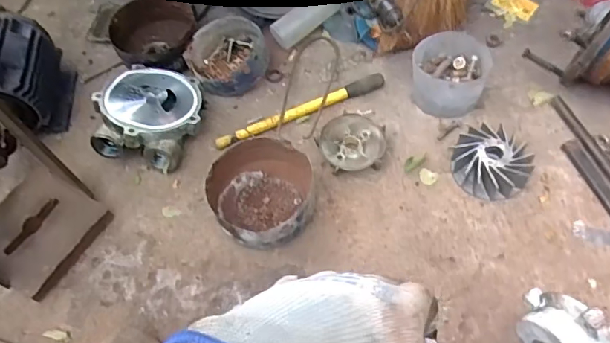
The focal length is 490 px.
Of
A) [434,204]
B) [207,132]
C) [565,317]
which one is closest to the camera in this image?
[565,317]

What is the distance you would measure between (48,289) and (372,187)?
0.608 m

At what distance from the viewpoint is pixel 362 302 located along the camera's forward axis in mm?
225

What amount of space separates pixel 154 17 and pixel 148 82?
237 mm

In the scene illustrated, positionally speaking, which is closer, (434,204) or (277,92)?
(434,204)

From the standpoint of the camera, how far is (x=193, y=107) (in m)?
0.993

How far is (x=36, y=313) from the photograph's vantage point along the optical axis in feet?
2.735

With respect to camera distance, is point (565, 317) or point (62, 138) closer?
point (565, 317)

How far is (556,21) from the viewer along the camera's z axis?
44.65 inches

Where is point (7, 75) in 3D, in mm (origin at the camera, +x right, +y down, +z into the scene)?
(-554, -178, 912)

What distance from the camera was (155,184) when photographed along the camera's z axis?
97.2 centimetres

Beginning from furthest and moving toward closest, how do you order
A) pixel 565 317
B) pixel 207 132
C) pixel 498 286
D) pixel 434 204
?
pixel 207 132
pixel 434 204
pixel 498 286
pixel 565 317

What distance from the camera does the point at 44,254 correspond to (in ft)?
2.850

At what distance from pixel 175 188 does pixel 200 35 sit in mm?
363

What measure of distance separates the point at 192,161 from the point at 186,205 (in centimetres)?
10.5

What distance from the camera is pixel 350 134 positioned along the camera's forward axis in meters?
0.972

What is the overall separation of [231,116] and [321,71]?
0.741 ft

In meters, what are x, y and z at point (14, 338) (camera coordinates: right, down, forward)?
(-0.480, 0.276, 0.809)

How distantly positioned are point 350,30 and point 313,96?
19.5 cm

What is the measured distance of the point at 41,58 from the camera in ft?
3.290

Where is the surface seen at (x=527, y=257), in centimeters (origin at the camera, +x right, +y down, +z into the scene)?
(37.8, 14.7, 84.3)

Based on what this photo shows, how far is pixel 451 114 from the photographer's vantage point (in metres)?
0.982

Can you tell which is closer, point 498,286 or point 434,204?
point 498,286
